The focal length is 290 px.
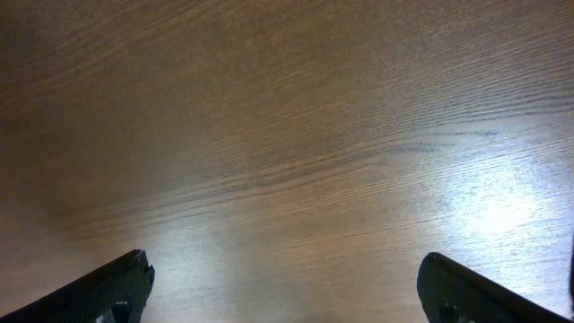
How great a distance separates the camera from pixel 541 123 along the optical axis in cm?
24.0

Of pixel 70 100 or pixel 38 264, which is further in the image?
pixel 38 264

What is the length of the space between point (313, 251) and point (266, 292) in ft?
0.293

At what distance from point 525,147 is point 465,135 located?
51 millimetres

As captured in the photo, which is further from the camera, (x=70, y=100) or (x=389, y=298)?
(x=389, y=298)

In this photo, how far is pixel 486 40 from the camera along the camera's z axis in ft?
0.730

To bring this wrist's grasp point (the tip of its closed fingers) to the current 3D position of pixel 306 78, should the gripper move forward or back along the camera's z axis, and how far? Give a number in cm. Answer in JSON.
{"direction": "forward", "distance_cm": 15.8}

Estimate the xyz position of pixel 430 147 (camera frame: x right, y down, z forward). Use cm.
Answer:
(13.1, -1.2, 26.1)

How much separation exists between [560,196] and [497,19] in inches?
6.80

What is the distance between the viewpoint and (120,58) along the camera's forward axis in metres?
0.268

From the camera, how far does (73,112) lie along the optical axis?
298 mm

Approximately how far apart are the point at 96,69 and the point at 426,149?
31.8cm

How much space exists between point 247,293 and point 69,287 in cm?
33.2

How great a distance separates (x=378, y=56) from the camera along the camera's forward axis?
23.8cm

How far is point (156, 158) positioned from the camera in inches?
12.03

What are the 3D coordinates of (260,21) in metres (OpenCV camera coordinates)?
(-0.020, -0.115, 0.240)

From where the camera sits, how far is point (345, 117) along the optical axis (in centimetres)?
26.1

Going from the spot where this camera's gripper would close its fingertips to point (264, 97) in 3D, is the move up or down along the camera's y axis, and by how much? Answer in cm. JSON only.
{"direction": "up", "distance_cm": 9.2}

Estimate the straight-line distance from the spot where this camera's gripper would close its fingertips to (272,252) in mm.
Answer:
250

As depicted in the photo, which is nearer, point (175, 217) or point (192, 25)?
point (192, 25)

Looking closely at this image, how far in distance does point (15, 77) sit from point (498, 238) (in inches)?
20.10

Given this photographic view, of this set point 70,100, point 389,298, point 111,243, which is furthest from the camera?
point 111,243

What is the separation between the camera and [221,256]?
0.347 m

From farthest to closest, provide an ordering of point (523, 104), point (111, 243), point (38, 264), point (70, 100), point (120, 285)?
point (38, 264) > point (111, 243) > point (70, 100) > point (523, 104) > point (120, 285)

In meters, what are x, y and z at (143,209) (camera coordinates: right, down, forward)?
(-0.164, 0.057, 0.336)

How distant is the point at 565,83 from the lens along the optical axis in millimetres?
226

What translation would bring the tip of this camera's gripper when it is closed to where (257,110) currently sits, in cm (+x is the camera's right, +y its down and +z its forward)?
(-2.4, -8.1, 17.5)
